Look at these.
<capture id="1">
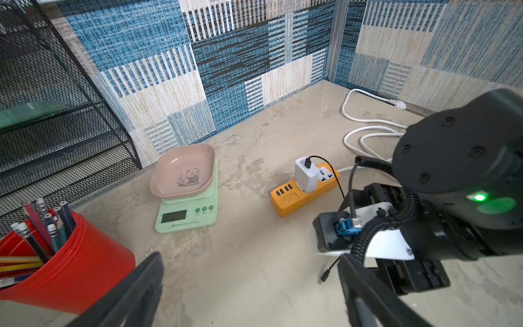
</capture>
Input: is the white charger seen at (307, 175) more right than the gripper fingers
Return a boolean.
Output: True
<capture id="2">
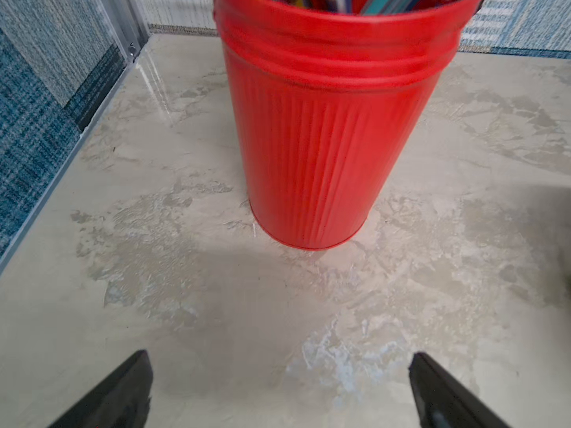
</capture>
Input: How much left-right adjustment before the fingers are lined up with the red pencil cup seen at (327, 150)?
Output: 2.0 centimeters right
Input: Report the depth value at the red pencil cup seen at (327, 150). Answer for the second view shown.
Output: 12.5 centimeters
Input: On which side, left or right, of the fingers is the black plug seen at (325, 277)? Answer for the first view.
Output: Right
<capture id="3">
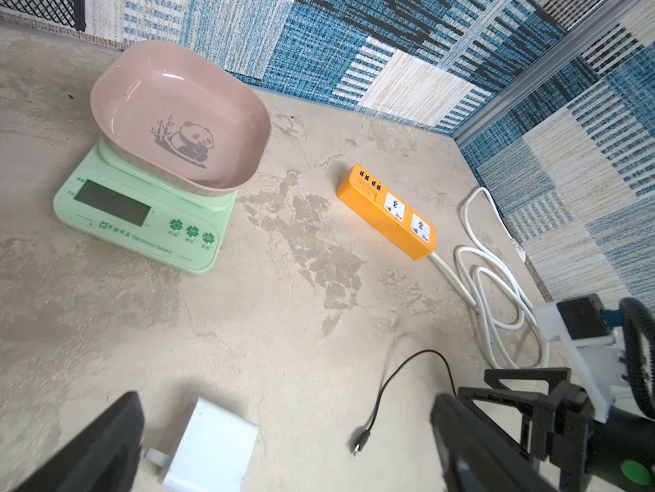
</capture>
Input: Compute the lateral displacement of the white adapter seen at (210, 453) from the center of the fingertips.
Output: 5.4 centimeters left
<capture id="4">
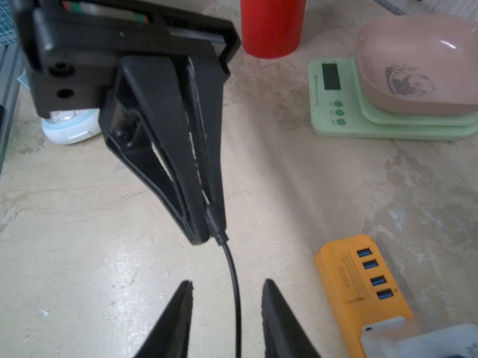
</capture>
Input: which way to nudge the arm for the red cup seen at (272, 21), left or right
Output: Right
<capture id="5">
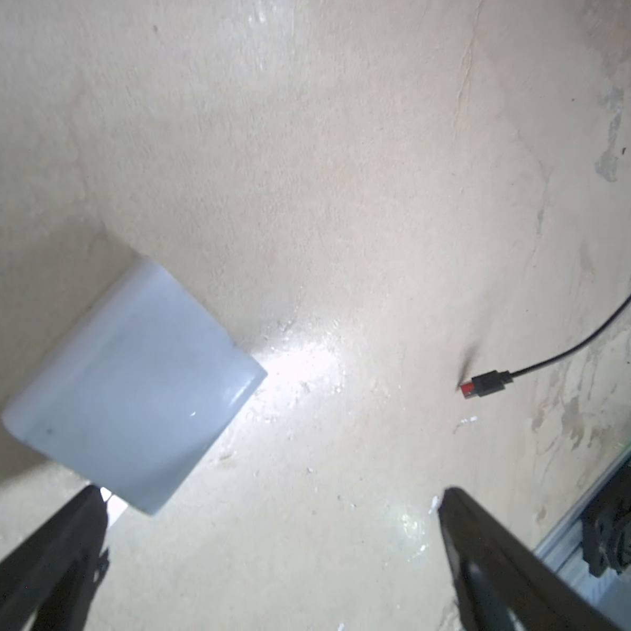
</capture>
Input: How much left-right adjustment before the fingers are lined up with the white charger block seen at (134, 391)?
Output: 3.8 centimeters left
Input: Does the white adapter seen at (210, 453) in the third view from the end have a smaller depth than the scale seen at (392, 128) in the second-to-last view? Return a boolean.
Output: True
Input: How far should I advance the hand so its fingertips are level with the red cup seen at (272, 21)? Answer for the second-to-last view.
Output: 33.6 centimeters
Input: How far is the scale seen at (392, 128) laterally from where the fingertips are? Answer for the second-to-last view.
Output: 19.5 centimeters right
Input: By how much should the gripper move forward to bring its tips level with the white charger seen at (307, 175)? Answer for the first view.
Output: 24.3 centimeters
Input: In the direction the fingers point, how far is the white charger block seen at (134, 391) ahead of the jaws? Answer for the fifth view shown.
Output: 1.1 centimeters
